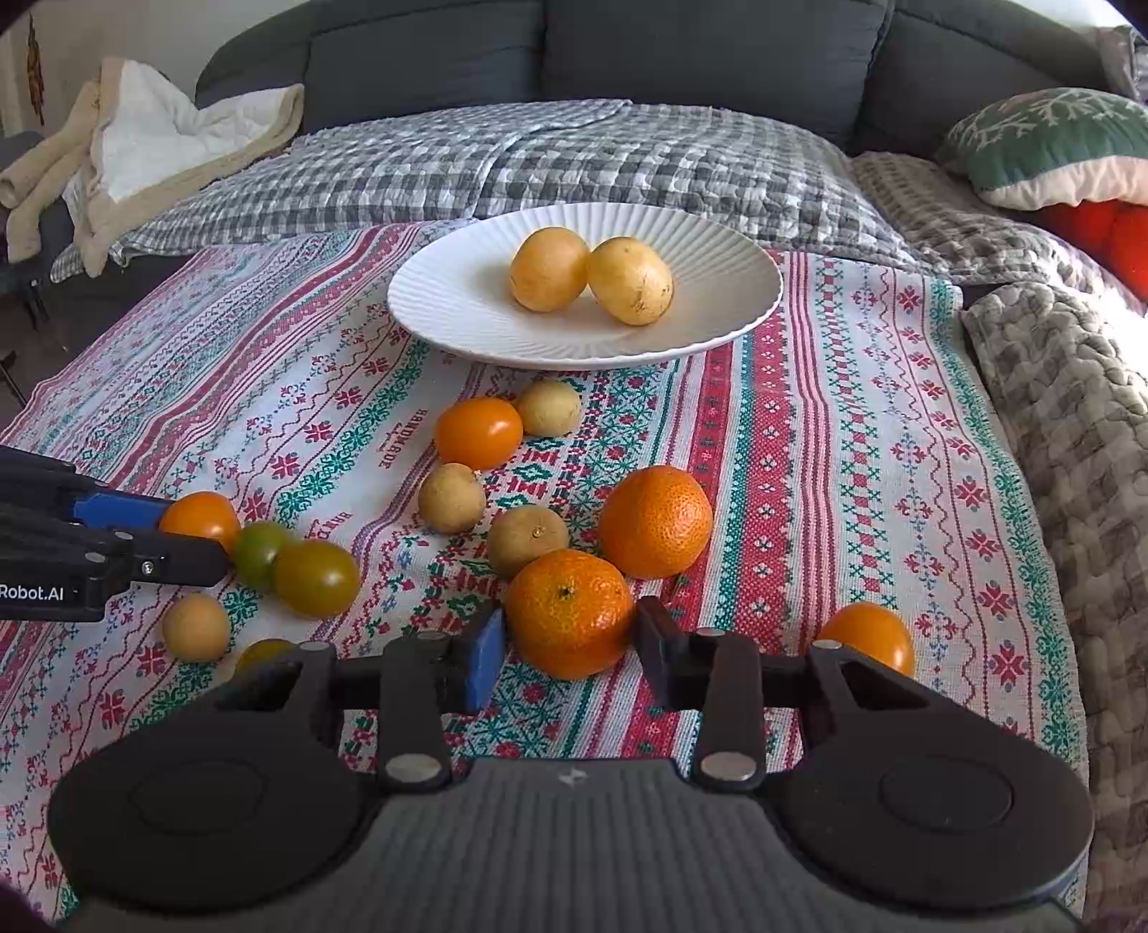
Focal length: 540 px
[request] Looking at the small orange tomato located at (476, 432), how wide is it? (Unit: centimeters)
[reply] 3.6 centimeters.
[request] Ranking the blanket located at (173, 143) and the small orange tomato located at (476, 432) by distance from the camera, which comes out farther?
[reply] The blanket.
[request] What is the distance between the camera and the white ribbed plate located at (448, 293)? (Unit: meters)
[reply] 0.285 meters.
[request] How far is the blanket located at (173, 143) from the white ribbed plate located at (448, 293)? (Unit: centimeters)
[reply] 120.5 centimeters.
